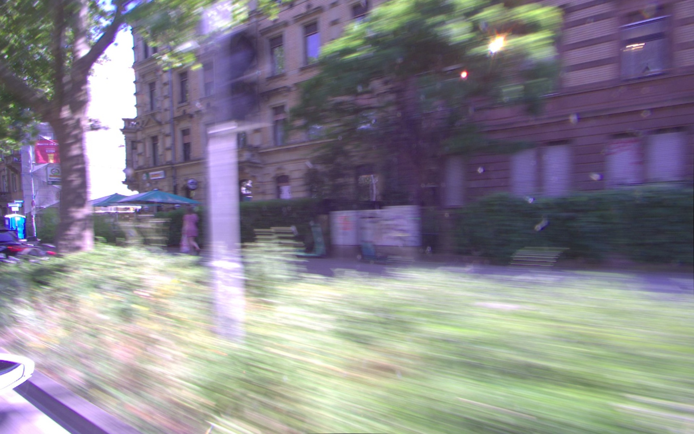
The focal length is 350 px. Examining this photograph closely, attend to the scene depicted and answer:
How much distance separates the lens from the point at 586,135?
12.6 m

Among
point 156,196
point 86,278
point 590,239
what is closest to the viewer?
point 86,278

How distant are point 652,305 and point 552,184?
9388 mm

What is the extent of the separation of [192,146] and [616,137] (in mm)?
26409

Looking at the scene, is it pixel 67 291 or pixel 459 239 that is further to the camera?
pixel 459 239

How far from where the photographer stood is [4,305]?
4781mm

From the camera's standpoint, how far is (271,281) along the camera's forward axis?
4.59 m

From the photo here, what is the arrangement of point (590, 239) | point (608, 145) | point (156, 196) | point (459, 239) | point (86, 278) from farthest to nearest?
point (156, 196)
point (608, 145)
point (459, 239)
point (590, 239)
point (86, 278)

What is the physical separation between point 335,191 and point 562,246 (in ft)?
22.3

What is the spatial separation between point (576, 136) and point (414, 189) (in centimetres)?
631

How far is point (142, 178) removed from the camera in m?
27.2

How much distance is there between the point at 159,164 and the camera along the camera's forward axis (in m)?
25.7

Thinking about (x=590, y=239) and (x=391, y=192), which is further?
(x=391, y=192)

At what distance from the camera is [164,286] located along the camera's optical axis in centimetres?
454

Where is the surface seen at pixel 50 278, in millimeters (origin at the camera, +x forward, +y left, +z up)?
(5791, 4855, -857)

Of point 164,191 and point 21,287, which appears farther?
point 164,191

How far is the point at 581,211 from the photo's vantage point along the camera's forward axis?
7769 millimetres

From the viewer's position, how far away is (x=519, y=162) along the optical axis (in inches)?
552

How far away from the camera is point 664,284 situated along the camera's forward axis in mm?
6320

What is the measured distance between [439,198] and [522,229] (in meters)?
7.19

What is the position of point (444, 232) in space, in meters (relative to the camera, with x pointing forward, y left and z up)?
(9.34, -2.57, -0.22)

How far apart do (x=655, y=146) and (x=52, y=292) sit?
16.6 meters

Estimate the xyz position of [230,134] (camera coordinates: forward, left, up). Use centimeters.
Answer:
(308, 101, 75)
